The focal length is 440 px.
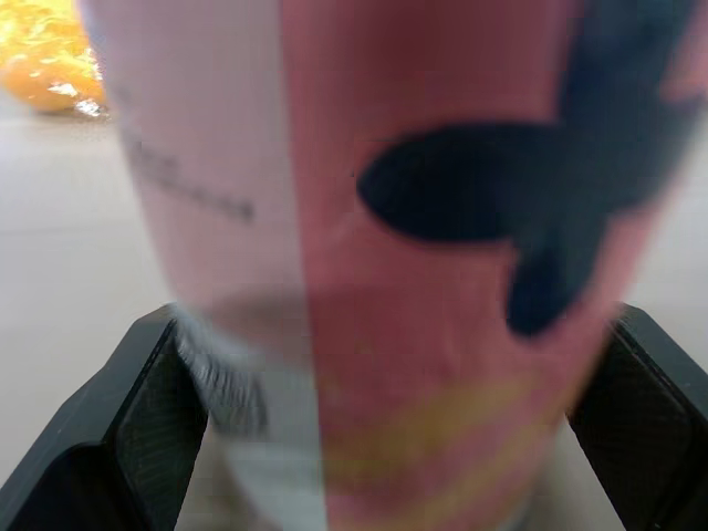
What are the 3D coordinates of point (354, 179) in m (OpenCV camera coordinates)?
(0.000, -0.013, 0.066)

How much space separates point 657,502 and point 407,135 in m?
0.06

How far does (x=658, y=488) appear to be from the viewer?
0.201 ft

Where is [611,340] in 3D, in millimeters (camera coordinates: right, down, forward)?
(42, 12, 71)

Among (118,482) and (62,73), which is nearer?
(118,482)

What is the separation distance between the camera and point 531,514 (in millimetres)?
74

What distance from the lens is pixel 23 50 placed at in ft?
0.76

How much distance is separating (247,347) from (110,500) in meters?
0.03

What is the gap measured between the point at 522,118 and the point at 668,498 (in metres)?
0.06

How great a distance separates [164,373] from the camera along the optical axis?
67 mm

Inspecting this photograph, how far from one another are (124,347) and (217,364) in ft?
0.05

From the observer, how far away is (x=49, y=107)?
9.51 inches

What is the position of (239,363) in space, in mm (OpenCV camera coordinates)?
(-17, 14, 62)

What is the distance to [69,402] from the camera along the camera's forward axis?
61 millimetres

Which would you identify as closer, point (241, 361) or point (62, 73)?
point (241, 361)

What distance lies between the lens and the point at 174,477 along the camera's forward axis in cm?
6.6

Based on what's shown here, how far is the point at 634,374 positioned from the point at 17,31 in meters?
0.32

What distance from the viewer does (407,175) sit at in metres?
0.07

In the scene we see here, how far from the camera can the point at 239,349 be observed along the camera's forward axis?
62 millimetres

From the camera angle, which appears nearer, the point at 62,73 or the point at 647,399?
the point at 647,399
